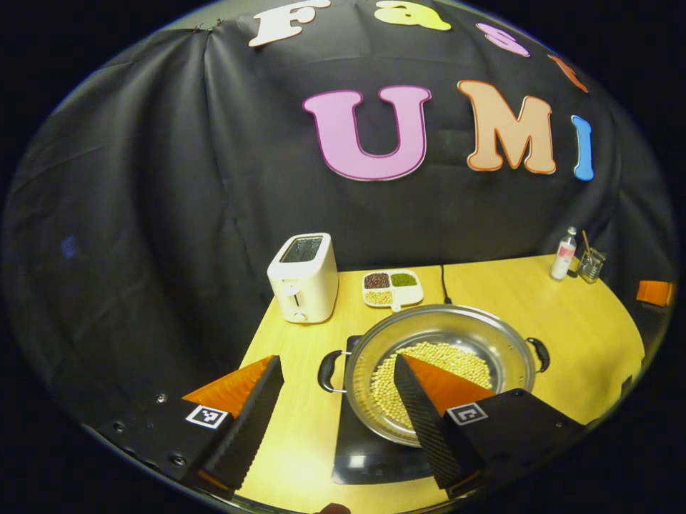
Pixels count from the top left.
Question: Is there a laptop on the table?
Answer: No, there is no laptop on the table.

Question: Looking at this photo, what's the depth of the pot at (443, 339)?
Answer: It's about 13 in away.

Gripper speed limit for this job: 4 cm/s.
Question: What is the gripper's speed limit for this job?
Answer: The gripper's speed limit is 4 cm/s.

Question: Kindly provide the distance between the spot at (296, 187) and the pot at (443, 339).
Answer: About 21 in apart.

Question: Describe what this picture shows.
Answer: A two-fingered gripper with orange tips reaches over a wooden table holding a metal pan of yellow bean-like pieces, a white toaster, a divided dish and a small bottle, with colourful letters on a black curtain behind.

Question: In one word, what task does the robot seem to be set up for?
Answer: Cooking

